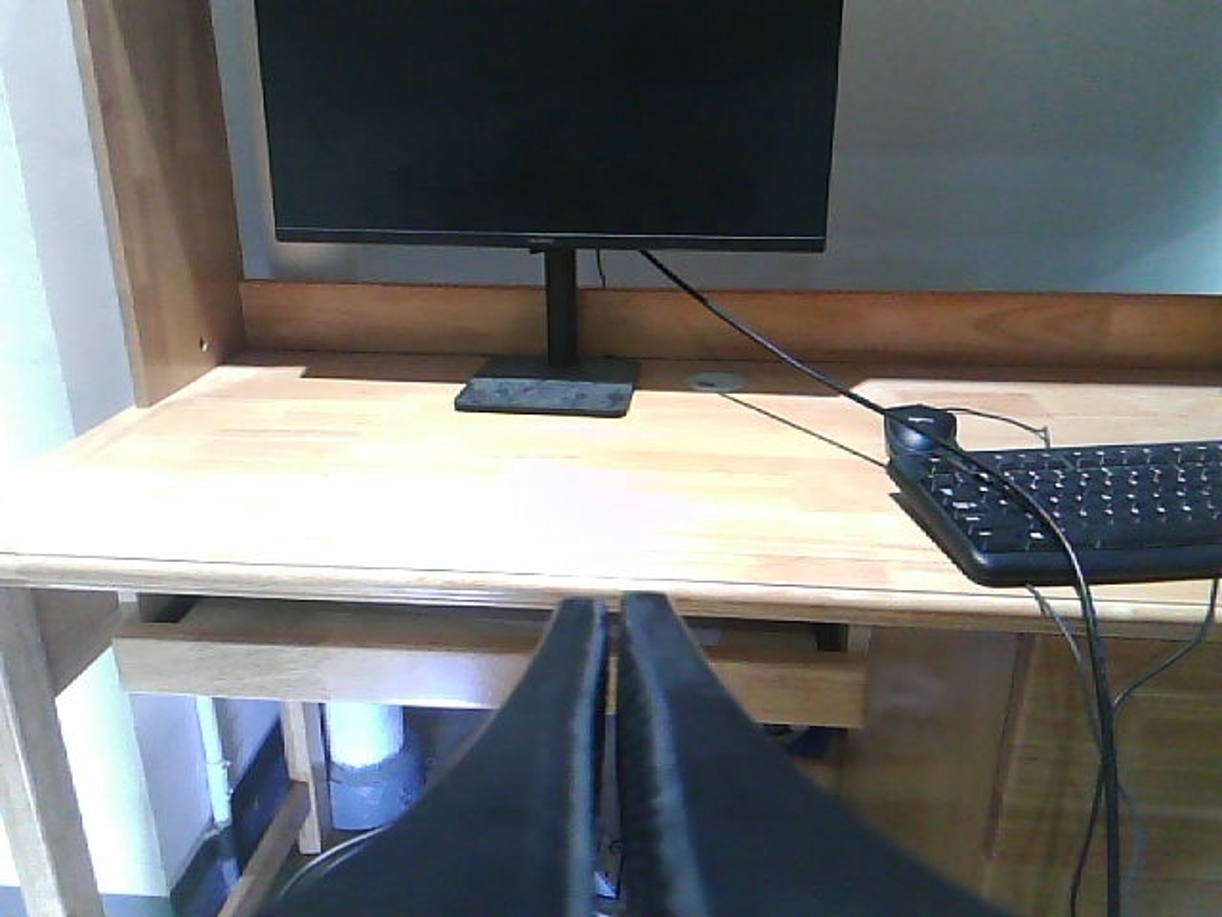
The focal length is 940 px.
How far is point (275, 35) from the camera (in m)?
0.888
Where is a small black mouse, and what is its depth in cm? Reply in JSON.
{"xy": [919, 425], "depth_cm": 83.7}
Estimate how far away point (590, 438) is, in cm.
87.1
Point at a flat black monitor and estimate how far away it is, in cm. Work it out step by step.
Location: (547, 117)
Opposite edges: (272, 207), (827, 207)
Apparent size = 827 − 272 = 555 px
True size ≈ 54.4 cm
Distance from the camera = focal length × true size ÷ apparent size = 940 × 54.4 ÷ 555 = 92.1 cm
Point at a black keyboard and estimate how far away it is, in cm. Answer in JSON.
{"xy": [1089, 507], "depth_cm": 68.6}
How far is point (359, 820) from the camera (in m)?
1.445
